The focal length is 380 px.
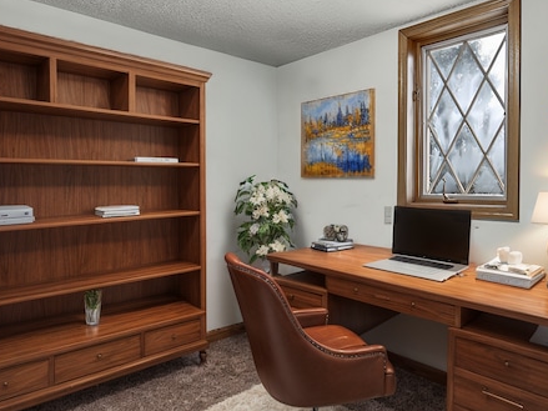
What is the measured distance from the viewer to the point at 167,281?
316cm

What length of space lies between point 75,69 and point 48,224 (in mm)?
992

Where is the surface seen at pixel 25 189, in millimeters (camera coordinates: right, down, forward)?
(-1526, -108, 2559)

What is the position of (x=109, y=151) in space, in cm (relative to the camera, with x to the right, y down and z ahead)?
(-115, -39, 283)

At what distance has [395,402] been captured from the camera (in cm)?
224

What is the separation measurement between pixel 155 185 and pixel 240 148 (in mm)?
825

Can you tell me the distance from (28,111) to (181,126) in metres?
0.95

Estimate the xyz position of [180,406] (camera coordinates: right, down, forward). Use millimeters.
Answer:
(-537, 1185, 2371)

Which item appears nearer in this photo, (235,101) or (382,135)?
(382,135)

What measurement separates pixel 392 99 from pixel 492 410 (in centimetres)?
199

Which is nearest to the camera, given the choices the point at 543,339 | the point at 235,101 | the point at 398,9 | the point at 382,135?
the point at 543,339

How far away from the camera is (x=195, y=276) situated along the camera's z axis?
296 centimetres

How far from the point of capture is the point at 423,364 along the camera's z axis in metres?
2.53

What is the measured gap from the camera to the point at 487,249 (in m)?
2.18

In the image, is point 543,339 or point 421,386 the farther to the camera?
point 421,386

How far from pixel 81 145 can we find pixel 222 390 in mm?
1873

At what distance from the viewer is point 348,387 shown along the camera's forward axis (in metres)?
1.62

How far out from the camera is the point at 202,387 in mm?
2575

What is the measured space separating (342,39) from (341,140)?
80 cm

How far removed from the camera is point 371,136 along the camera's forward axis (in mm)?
2795

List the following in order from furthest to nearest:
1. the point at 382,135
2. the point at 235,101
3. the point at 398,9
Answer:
the point at 235,101 > the point at 382,135 > the point at 398,9

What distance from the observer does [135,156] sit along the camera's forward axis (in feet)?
9.61

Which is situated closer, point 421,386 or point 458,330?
point 458,330
